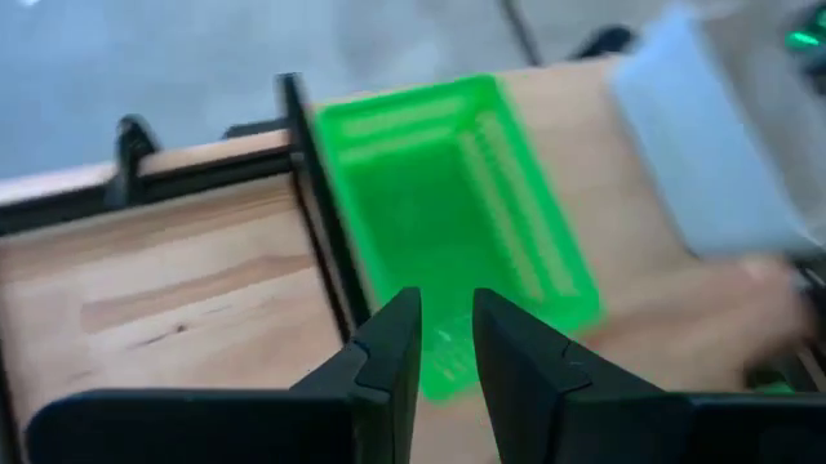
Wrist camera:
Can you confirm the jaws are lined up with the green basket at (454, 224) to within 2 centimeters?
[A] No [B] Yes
A
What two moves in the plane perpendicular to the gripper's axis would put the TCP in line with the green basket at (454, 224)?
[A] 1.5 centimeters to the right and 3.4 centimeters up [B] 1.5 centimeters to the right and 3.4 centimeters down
B
